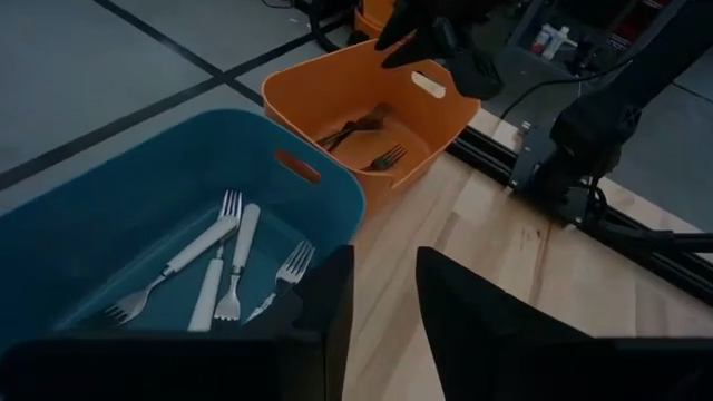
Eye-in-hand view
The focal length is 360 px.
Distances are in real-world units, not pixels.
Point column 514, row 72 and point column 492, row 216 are 241.5 cm apart.
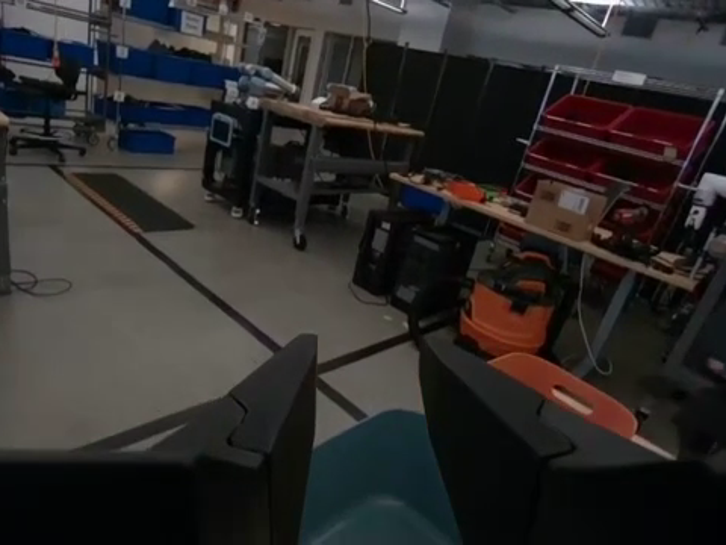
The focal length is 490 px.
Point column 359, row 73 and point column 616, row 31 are 255.8 cm apart.
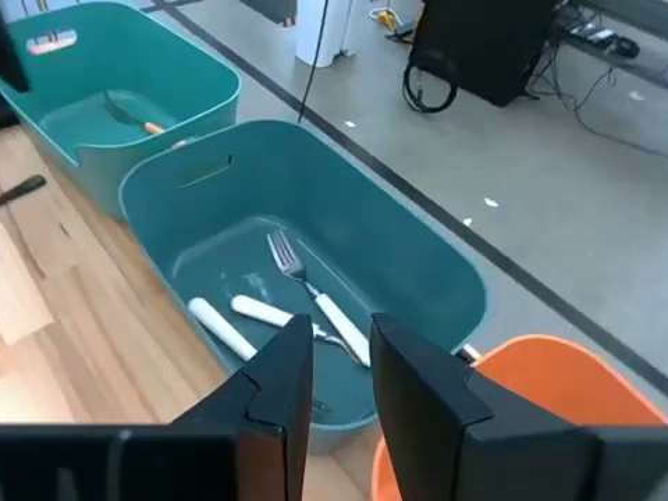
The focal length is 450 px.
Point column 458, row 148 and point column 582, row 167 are 58.2 cm apart.
